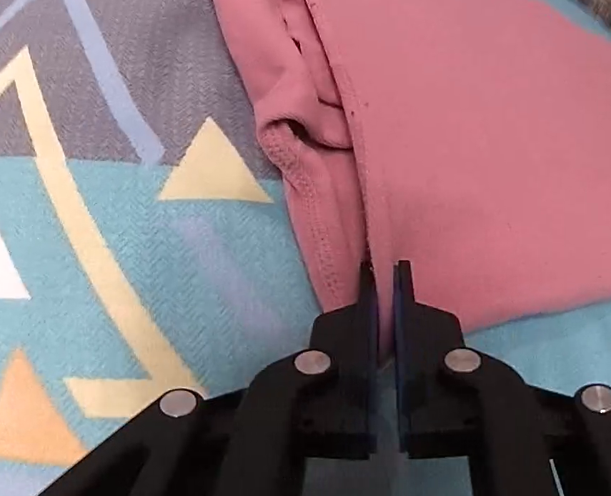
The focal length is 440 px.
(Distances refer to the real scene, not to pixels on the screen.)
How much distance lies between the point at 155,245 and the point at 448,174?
0.110m

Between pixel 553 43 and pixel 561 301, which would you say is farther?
pixel 553 43

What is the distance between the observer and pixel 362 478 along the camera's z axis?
0.115m

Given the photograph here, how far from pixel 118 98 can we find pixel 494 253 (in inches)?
5.93

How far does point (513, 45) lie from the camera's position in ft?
0.807

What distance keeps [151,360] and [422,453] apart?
0.240ft

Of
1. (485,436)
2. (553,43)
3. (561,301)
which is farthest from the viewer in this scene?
(553,43)

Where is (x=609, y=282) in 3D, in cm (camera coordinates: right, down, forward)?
(14.3, 2.3, 17.5)

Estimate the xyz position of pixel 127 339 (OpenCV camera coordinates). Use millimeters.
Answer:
(-49, 26, 113)

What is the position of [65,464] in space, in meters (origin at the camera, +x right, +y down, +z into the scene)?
(-0.065, 0.059, 0.093)

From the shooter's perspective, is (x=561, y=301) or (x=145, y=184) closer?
(x=145, y=184)

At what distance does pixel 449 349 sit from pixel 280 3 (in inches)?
5.98

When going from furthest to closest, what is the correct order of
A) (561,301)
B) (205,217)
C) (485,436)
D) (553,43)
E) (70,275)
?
(553,43), (561,301), (205,217), (70,275), (485,436)

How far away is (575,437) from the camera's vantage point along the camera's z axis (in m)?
0.064

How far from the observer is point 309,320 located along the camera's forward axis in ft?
0.437

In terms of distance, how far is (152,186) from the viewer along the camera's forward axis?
133 mm

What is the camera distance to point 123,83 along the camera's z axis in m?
0.145

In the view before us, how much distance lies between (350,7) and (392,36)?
0.025m

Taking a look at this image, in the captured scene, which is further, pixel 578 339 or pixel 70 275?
pixel 578 339

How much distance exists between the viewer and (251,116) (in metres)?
0.160

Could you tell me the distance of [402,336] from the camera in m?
0.099

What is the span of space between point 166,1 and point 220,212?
0.106m

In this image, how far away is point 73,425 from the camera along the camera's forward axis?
3.87 inches
